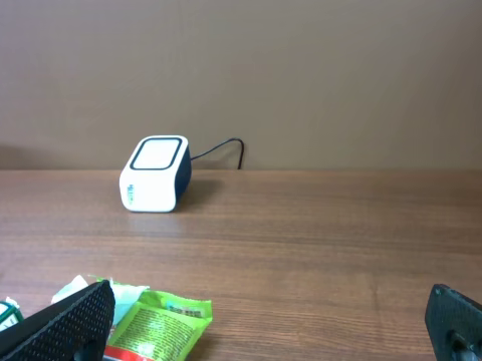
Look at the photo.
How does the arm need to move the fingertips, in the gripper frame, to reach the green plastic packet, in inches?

3.4 in left, 5.8 in down and 4.8 in forward.

